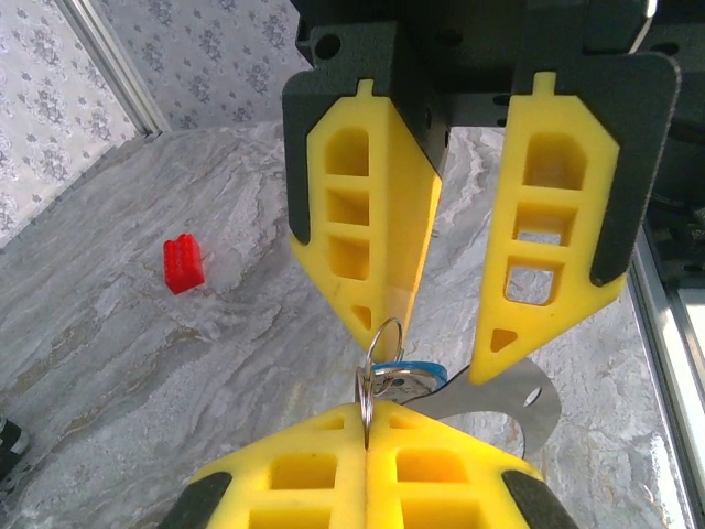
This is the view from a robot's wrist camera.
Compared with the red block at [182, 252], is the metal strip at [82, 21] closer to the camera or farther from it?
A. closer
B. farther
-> B
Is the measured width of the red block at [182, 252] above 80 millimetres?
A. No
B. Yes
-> A
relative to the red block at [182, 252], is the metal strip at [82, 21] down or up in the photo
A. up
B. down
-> A
